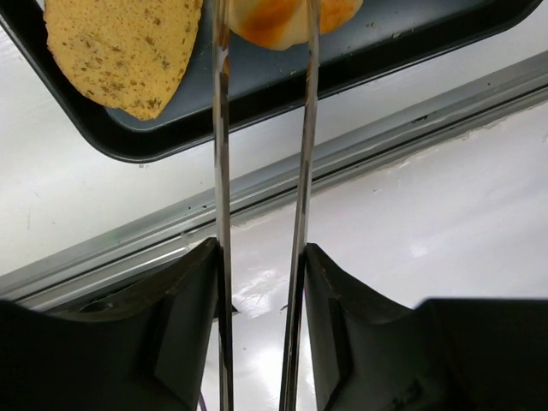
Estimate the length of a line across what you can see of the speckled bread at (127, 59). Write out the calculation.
True span: about 7.8 cm
Endpoints: (56, 59), (188, 59)
Span in pixels = 188 - 56 = 132 px
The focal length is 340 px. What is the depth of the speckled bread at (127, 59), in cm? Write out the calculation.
Depth = focal length * true span / span in pixels = 340 * 7.8 / 132 = 20.1 cm
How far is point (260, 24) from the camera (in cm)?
18.8
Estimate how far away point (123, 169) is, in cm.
27.3
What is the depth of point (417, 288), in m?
0.435
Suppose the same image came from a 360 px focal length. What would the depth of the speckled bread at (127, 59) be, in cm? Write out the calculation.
Depth = focal length * true span / span in pixels = 360 * 7.8 / 132 = 21.3 cm
